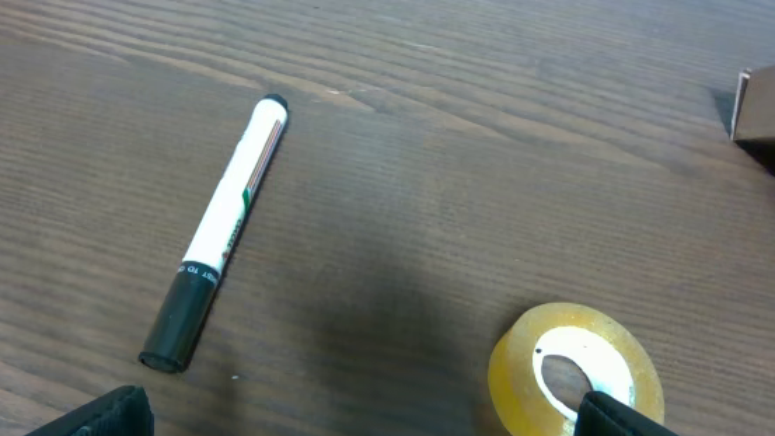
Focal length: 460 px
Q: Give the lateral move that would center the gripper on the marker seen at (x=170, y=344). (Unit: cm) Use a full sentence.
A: The left-right offset of the marker seen at (x=170, y=344) with respect to the end effector is 6.4 cm to the left.
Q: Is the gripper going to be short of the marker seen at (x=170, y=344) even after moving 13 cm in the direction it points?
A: no
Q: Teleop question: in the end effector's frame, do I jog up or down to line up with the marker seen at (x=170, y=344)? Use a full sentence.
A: For pointing at the marker seen at (x=170, y=344), the required vertical shift in the gripper's frame is down.
